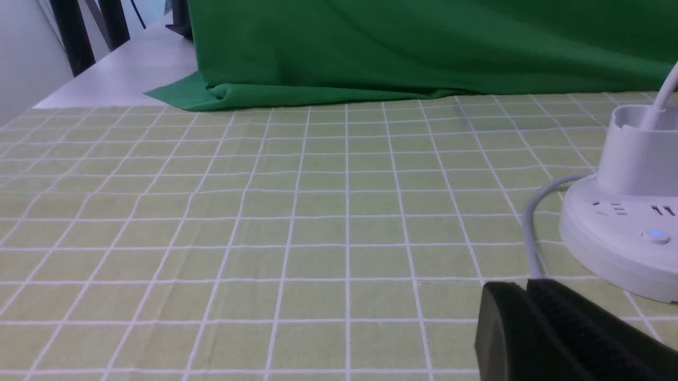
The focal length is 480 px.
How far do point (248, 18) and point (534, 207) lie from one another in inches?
16.56

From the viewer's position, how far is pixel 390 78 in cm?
63.8

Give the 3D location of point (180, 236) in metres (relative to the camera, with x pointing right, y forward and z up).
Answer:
(-0.136, 0.406, -0.034)

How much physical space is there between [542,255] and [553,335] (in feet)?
0.949

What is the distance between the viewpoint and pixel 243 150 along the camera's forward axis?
0.536 m

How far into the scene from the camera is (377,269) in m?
0.357

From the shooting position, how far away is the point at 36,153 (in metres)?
0.550

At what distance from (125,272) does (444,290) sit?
241 millimetres

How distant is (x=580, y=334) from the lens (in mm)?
93

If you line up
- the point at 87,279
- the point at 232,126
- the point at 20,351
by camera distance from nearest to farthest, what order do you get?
1. the point at 20,351
2. the point at 87,279
3. the point at 232,126

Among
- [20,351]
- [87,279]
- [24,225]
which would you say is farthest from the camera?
[24,225]

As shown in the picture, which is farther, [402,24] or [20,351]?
[402,24]

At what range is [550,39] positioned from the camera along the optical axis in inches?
23.42

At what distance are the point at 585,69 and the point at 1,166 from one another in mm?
694

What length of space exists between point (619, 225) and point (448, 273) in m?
0.124

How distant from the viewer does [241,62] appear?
2.107 ft

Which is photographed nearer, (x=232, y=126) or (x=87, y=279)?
(x=87, y=279)

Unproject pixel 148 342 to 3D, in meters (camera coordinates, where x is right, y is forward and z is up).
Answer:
(-0.124, 0.310, -0.095)

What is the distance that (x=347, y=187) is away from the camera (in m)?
0.458

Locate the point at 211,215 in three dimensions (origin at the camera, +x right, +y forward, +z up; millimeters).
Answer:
(-116, 429, -17)

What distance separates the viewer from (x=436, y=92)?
0.635 meters

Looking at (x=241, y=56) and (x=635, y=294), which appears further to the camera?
(x=241, y=56)

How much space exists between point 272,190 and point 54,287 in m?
0.193
